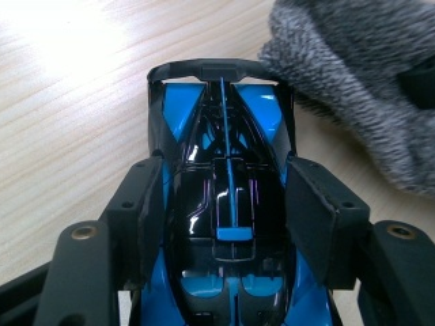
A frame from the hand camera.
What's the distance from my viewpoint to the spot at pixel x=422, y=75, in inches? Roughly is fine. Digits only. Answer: 5
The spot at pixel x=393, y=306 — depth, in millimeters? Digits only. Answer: 54
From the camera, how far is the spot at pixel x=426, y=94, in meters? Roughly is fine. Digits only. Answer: 0.12
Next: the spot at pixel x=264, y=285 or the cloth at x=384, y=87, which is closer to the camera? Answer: spot at pixel x=264, y=285
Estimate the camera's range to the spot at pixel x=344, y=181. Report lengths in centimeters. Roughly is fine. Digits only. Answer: 15
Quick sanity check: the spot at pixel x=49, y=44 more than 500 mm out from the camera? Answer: No.
